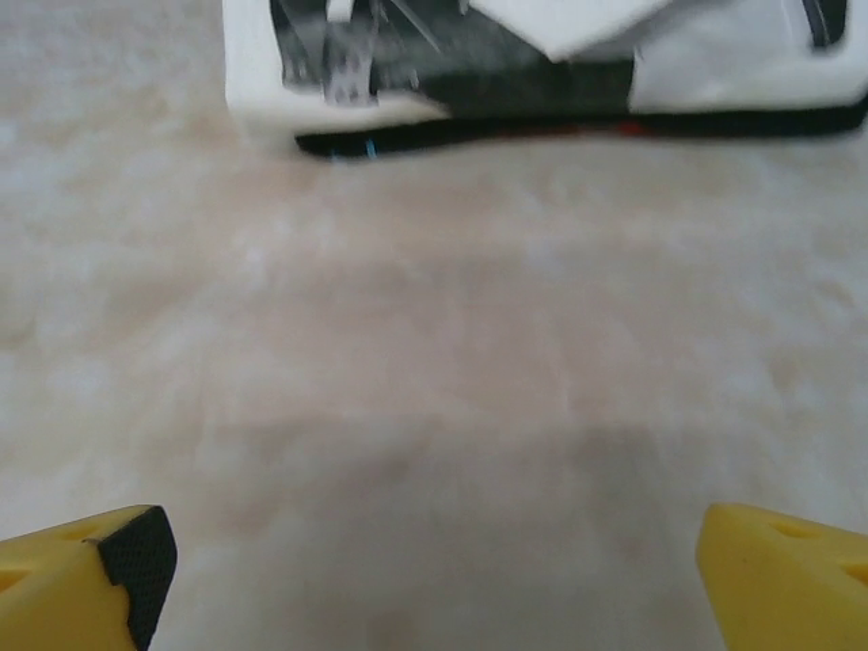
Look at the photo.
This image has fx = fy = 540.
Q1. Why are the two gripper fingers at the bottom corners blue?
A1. They aren't blue; the gripper fingers are yellow.

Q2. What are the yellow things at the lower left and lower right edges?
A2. The gripper's fingers

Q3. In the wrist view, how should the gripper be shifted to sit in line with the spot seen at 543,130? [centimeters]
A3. right by 5.3 cm / up by 4.8 cm

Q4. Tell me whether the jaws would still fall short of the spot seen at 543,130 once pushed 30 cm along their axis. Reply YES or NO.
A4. NO

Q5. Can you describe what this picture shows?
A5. A blurry view of a mottled beige surface, with yellow gripper fingers at the bottom corners and part of a white and black object at the top.

